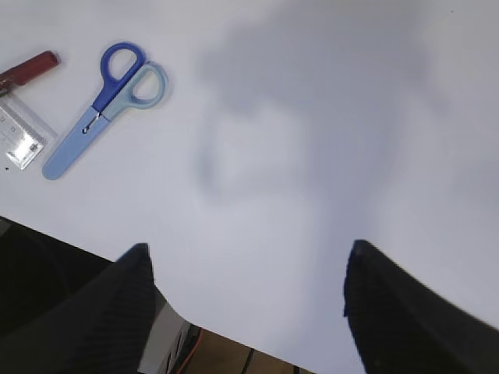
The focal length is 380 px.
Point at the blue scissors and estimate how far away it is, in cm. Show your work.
Position in the image: (117, 97)
Edges: (45, 163), (146, 62)
Size in the image = √((146 - 45)² + (163 - 62)²) = 143 px
Actual size ≈ 11.1 cm
Distance from the camera = focal length · actual size / size in the image = 380 · 11.1 / 143 = 29.5 cm
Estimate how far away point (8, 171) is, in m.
0.31
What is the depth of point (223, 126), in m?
0.30
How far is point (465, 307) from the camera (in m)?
0.32
